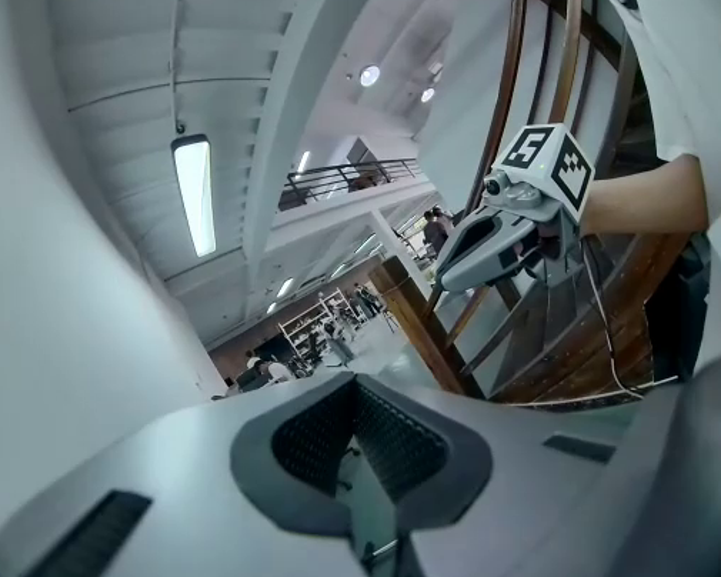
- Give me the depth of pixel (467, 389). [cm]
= 118.0
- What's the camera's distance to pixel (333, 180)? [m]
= 4.084
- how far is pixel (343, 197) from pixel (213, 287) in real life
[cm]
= 269.2
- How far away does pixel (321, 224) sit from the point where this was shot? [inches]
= 128.8
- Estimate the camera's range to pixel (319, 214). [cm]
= 328.1
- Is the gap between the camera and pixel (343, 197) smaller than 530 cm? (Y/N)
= Y
